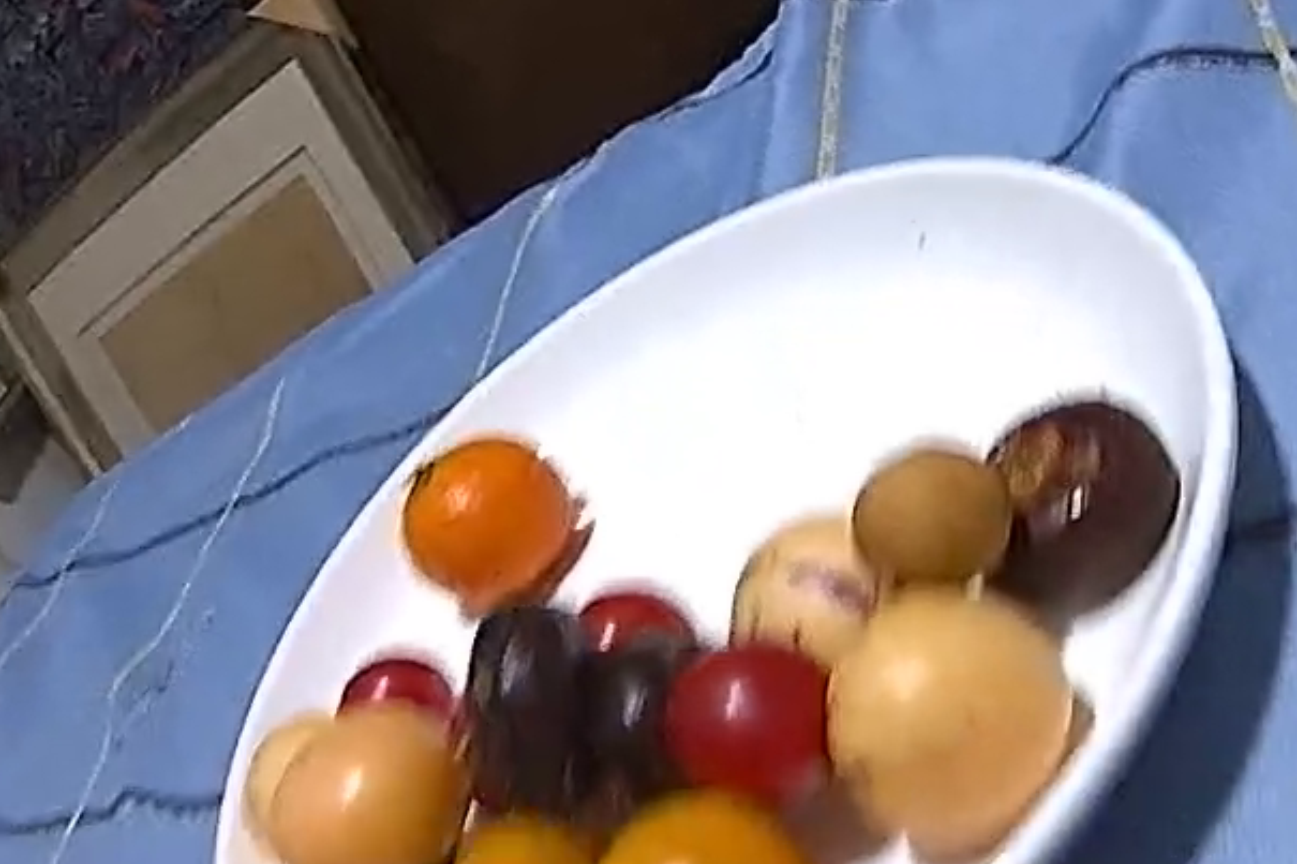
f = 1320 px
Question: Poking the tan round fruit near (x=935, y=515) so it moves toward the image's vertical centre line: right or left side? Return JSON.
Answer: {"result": "right"}

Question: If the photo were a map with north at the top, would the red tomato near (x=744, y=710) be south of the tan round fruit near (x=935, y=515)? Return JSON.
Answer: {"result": "yes"}

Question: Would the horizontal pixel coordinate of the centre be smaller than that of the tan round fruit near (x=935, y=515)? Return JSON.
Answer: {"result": "yes"}

